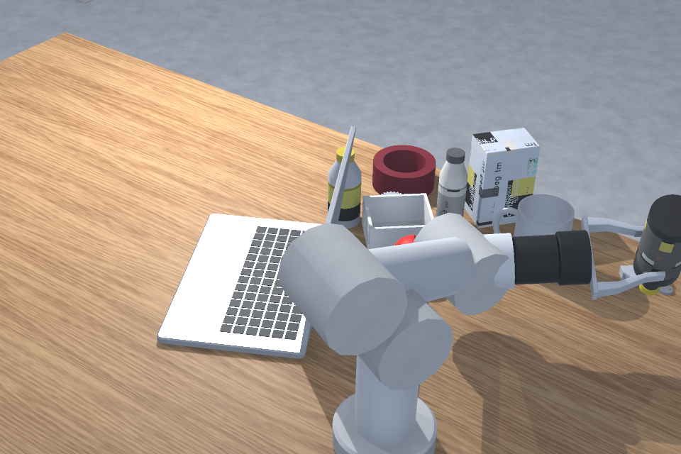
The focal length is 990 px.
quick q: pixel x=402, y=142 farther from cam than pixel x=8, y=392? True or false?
true
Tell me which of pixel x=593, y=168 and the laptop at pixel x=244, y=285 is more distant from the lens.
pixel x=593, y=168
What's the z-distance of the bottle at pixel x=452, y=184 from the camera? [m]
1.60 m
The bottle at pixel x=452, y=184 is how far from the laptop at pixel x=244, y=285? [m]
0.38 m
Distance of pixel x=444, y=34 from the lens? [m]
3.96 m
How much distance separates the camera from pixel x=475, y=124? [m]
3.37 m
